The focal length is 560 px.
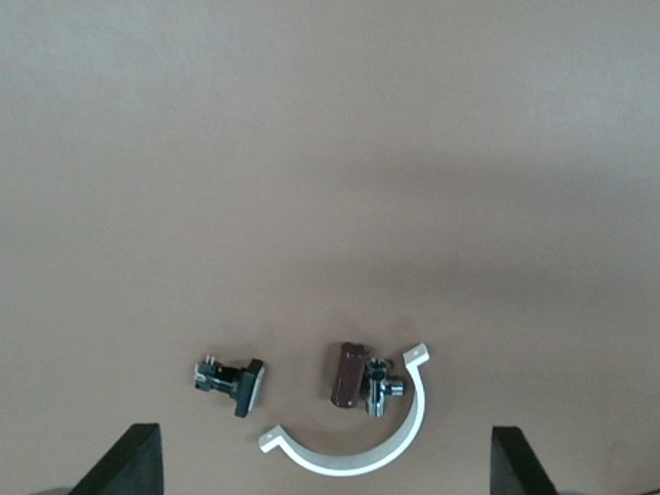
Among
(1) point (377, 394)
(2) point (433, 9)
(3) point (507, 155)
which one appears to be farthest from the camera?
(1) point (377, 394)

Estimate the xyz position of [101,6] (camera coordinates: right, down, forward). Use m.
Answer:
(-0.194, -0.206, 0.486)

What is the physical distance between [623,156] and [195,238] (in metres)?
0.429

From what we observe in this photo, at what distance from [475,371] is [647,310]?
7.84 inches

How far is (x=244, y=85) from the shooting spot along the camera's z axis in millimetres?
508

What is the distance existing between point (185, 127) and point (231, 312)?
0.598 ft

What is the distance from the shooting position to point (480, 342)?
0.584 metres

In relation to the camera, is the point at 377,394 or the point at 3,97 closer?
the point at 3,97

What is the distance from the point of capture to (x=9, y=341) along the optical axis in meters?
0.557

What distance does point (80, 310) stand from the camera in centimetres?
55.3

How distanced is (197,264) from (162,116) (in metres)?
0.142

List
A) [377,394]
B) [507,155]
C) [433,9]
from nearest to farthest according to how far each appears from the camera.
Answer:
[433,9] → [507,155] → [377,394]

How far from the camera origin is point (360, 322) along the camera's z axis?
0.571m

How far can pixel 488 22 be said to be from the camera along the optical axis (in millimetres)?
504

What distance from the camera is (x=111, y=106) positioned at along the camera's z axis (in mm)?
507

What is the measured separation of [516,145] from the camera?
533mm

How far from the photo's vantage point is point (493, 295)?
572 mm

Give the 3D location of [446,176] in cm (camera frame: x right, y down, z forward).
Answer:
(11.4, -6.9, 53.8)

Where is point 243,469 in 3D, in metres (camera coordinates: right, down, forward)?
(-0.092, 0.239, 0.607)

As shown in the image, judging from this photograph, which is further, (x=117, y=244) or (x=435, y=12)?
(x=117, y=244)

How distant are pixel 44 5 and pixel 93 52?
2.06 inches

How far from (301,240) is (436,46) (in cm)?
22.1

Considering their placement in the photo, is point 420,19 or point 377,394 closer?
point 420,19
